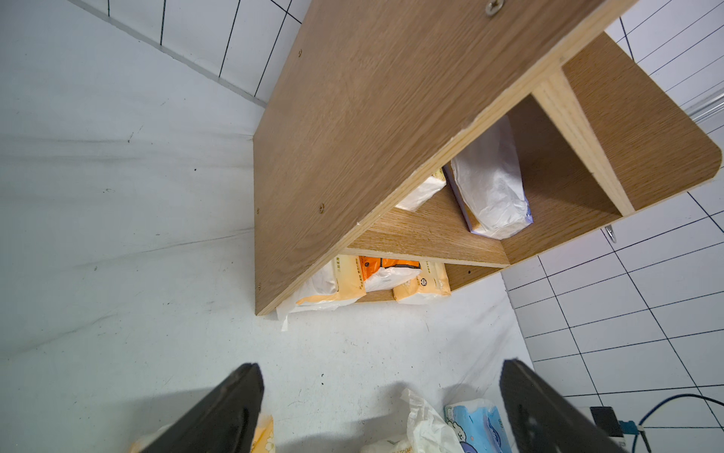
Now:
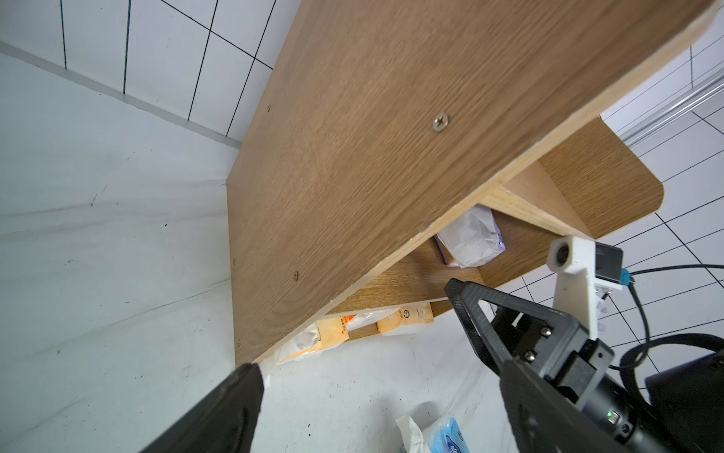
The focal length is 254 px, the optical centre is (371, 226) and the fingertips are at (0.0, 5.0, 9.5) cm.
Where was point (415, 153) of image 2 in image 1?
[462, 48]
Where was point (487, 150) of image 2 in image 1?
[551, 18]
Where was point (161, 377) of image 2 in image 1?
[186, 307]
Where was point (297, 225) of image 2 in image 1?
[325, 158]
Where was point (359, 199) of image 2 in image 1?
[394, 114]
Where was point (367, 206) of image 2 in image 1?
[402, 118]
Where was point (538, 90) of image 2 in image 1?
out of view
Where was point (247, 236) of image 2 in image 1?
[272, 183]
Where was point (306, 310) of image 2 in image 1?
[330, 238]
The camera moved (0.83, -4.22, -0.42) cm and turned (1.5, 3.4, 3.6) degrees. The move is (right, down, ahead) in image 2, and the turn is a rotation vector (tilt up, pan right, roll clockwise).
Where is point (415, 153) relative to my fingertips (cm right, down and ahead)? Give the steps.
In image 1: (462, 48)
Lens distortion: small
With the camera's turn undone = (462, 48) rotated by (-1.5, -3.4, -3.6) degrees = (433, 56)
Parallax in y = 56 - 153 = -97 px
Pixels from centre = 56 - 226 = -170 px
Depth = (focal length * move down - pixels from centre * move ahead) / parallax = (254 * (-4.22) - (-170) * (-0.42)) / (-97) = (-1071.88 - 71.4) / (-97) = -1143.28 / (-97) = 11.8 cm
Right of the camera ~ 2.1 cm
Down from the camera ~ -3.2 cm
From the fingertips = (right, down, depth) - fingertips = (2.1, -3.2, 11.8) - (0.0, 5.0, 9.5) = (2.1, -8.2, 2.3) cm
Between the fingers? no
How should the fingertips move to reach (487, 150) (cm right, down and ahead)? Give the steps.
In image 1: (551, 18)
Lens distortion: small
With the camera's turn undone = (551, 18) rotated by (-1.5, -3.4, -3.6) degrees = (514, 26)
Parallax in y = 26 - 150 = -124 px
Pixels from centre = 26 - 226 = -200 px
Depth = (focal length * move down - pixels from centre * move ahead) / parallax = (254 * (-4.22) - (-200) * (-0.42)) / (-124) = (-1071.88 - 84) / (-124) = -1155.88 / (-124) = 9.3 cm
Right of the camera ~ 4.2 cm
Down from the camera ~ -2.6 cm
From the fingertips = (right, down, depth) - fingertips = (4.2, -2.6, 9.3) - (0.0, 5.0, 9.5) = (4.2, -7.6, -0.2) cm
Between the fingers? no
